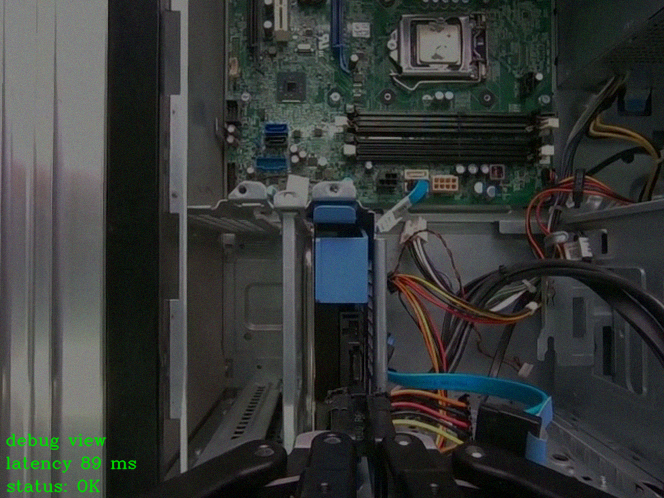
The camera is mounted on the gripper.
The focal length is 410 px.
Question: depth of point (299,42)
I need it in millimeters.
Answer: 308 mm

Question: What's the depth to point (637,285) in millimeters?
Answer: 208 mm

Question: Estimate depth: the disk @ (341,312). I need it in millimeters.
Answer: 169 mm

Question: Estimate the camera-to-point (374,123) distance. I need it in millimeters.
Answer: 301 mm

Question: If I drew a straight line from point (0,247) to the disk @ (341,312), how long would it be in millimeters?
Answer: 305 mm

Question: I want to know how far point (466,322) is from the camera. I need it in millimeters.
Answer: 264 mm

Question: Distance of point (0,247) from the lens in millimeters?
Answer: 318 mm

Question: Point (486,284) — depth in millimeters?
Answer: 267 mm

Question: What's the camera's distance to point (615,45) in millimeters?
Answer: 257 mm

